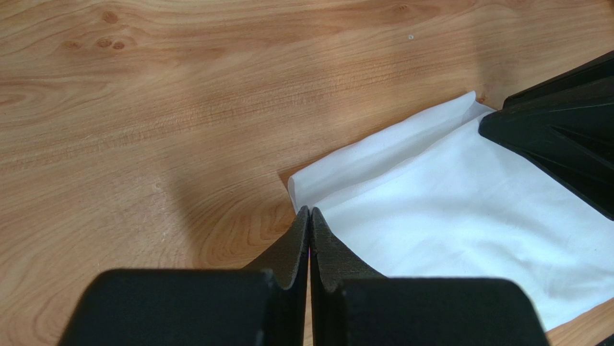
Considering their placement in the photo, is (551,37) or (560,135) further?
(551,37)

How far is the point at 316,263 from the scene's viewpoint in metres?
0.085

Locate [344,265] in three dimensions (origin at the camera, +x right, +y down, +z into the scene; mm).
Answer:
(9, 24, 82)

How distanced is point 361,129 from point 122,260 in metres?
0.129

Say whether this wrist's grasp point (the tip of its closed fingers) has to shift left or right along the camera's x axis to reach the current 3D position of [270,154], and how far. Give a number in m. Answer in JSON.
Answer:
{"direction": "left", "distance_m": 0.019}

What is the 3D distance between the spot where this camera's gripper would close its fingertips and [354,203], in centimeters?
2.9

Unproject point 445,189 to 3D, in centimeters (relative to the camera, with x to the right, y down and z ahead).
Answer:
(7.8, 0.8, 18.2)

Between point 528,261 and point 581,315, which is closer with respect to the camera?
point 528,261

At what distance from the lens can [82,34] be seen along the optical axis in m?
0.125

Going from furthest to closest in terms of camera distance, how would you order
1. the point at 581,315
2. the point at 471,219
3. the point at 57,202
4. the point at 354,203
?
the point at 581,315 → the point at 471,219 → the point at 354,203 → the point at 57,202

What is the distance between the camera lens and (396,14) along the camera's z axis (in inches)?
6.64

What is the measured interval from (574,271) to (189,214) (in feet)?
0.857

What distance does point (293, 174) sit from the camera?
156 millimetres

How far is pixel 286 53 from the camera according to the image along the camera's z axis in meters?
0.151

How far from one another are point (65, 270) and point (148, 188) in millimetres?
47

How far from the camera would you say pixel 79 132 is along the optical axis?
0.127 meters

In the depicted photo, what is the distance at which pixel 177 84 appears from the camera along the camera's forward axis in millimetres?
137

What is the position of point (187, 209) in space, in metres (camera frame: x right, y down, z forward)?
(-0.056, 0.015, 0.142)

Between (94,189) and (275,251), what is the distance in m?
0.090

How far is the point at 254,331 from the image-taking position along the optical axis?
30 millimetres

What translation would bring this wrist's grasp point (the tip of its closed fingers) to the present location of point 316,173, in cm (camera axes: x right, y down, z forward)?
(0.3, -2.0, 1.0)

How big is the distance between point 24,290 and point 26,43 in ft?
0.320

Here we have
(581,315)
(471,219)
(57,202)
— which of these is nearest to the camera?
(57,202)

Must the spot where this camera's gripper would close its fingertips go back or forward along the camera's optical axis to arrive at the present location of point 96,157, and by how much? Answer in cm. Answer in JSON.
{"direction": "back", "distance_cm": 2.0}

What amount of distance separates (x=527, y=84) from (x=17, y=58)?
0.268m

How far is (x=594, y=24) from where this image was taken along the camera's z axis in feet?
0.712

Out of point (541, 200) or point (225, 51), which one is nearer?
point (225, 51)
